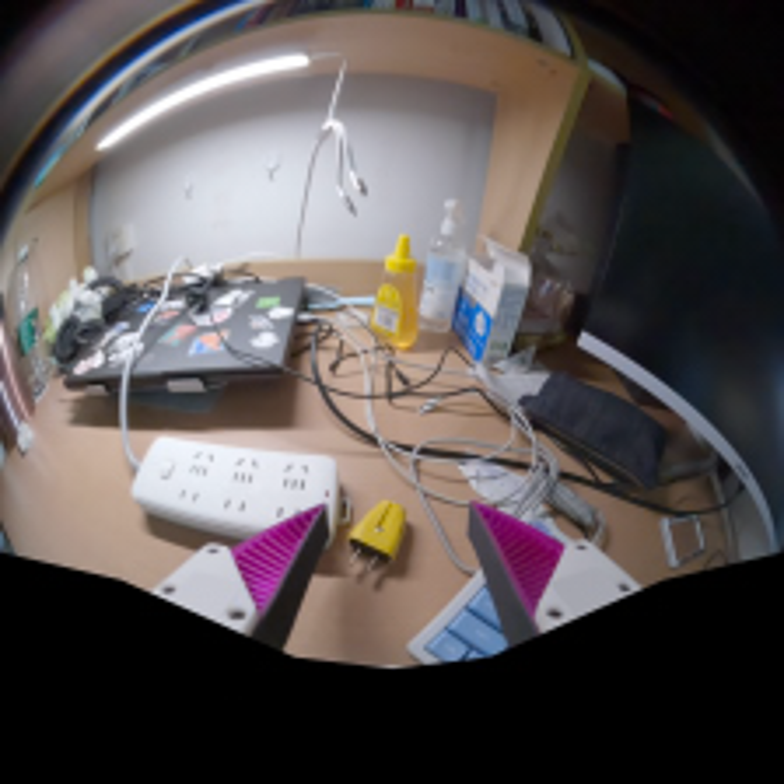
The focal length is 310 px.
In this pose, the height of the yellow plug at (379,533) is 1 inch.
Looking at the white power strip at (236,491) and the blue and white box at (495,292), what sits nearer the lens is the white power strip.
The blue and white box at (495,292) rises 6 inches from the work surface.
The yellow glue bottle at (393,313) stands 5 inches high.
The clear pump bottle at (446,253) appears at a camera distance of 16 inches.
